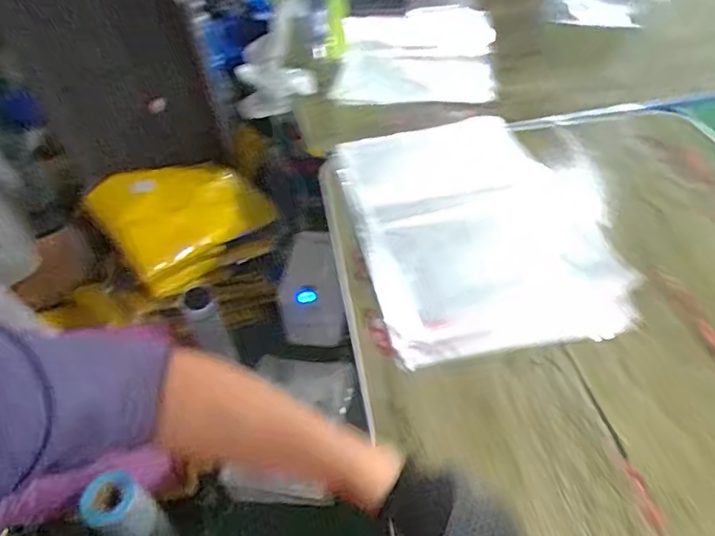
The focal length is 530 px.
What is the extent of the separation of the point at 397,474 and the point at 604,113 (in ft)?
2.409

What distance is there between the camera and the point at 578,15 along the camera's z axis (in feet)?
3.894

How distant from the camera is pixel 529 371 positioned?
1.768ft

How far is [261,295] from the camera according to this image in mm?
1125

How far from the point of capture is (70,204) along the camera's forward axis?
3.285 ft

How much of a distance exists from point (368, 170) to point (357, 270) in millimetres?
265

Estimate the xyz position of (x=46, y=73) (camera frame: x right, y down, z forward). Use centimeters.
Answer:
(-59.3, -37.1, 101.3)

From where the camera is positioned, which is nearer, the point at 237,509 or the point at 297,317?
the point at 237,509

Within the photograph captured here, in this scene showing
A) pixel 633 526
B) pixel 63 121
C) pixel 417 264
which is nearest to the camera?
pixel 633 526

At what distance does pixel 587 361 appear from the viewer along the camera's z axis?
0.540m

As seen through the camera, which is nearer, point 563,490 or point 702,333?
point 563,490

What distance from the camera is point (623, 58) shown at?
94.9cm

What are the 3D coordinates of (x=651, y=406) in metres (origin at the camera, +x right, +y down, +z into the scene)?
(0.279, 0.132, 0.505)

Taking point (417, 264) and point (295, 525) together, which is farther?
point (295, 525)

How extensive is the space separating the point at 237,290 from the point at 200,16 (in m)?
0.590

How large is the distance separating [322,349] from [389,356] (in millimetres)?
543

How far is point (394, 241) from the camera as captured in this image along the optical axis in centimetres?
66.5

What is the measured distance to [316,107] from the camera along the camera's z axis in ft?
3.086

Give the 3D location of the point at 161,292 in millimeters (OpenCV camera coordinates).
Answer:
(-339, 43, 918)

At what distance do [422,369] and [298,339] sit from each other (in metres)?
0.553

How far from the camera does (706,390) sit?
51.2cm

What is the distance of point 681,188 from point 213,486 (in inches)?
33.37

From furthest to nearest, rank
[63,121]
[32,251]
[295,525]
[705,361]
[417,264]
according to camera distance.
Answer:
[63,121], [32,251], [295,525], [417,264], [705,361]
